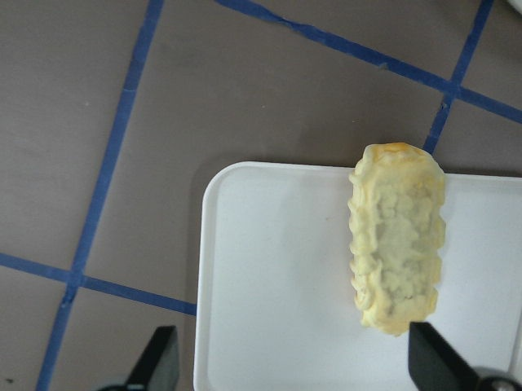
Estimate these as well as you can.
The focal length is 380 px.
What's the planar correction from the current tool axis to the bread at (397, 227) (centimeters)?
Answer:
The sideways and vertical offset from the gripper's axis to the bread at (397, 227) is 8.5 cm right and 2.2 cm up.
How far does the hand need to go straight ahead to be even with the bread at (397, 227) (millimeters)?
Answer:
The approach-axis offset between the TCP and the bread at (397, 227) is 115 mm.
